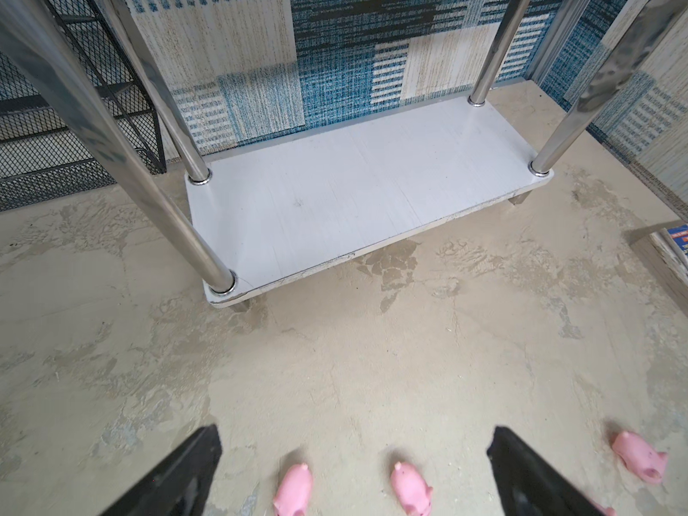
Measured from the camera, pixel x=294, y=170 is forty centimetres away.
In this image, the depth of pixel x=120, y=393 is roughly thirty-four centimetres.
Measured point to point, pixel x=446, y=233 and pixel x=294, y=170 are twenty-four centimetres apart.
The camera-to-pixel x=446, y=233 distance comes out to forty-four centimetres.
